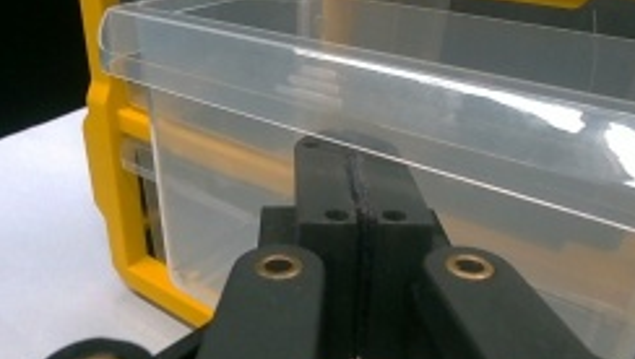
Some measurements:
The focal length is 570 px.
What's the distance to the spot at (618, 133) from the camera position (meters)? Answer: About 0.08 meters.
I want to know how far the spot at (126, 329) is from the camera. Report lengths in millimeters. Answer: Estimated at 316 millimeters.
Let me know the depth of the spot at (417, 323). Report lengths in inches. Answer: That's 3 inches.
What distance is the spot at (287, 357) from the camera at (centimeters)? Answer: It's about 6 centimeters away.
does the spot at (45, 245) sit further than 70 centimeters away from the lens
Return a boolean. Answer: false
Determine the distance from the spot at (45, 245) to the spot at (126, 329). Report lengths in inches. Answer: roughly 4 inches
